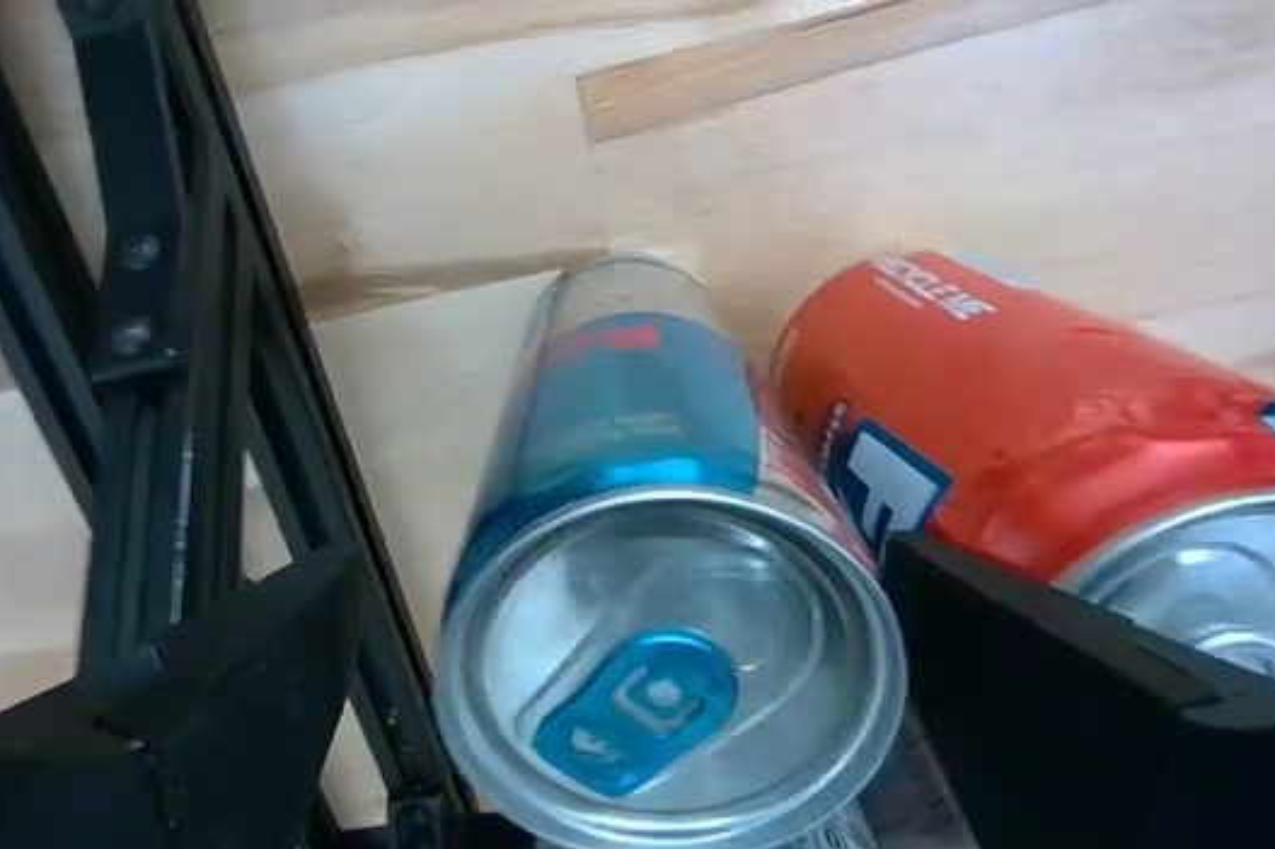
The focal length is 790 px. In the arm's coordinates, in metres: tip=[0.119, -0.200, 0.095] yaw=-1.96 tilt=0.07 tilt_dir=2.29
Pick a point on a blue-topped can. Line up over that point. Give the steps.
Blue-topped can: pixel (671, 642)
Where the gripper would land: (614, 578)
Offset right in the picture ≈ 0.006 m
Offset up in the picture ≈ 0.000 m
Picture right, in the arm's axes = (cos(yaw), sin(yaw)) = (cos(-1.96), sin(-1.96)) = (-0.379, -0.925)
Picture up, in the arm's axes = (-sin(yaw), cos(yaw)) = (0.925, -0.379)
Move = offset right × picture right + offset up × picture up = 0.006 × (-0.379, -0.925) + 0.000 × (0.925, -0.379) = (-0.002, -0.006) m
Target = tip + move = (0.119, -0.200) + (-0.002, -0.006) = (0.117, -0.206) m
Distance to move = √((-0.002)² + (-0.006)²) = 0.006 m
Lined up before the move (within 0.02 m)? 0.006 < 0.02, so yes
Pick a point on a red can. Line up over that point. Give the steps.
Red can: pixel (1022, 460)
Where the gripper would land: (614, 578)
Offset right in the picture ≈ 0.060 m
Offset up in the picture ≈ 0.013 m
Picture right, in the arm's axes = (cos(yaw), sin(yaw)) = (cos(-1.96), sin(-1.96)) = (-0.379, -0.925)
Picture up, in the arm's axes = (-sin(yaw), cos(yaw)) = (0.925, -0.379)
Move = offset right × picture right + offset up × picture up = 0.060 × (-0.379, -0.925) + 0.013 × (0.925, -0.379) = (-0.011, -0.060) m
Target = tip + move = (0.119, -0.200) + (-0.011, -0.060) = (0.108, -0.260) m
Distance to move = √((-0.011)² + (-0.060)²) = 0.061 m
Lined up before the move (within 0.02 m)? 0.061 ≥ 0.02, so no
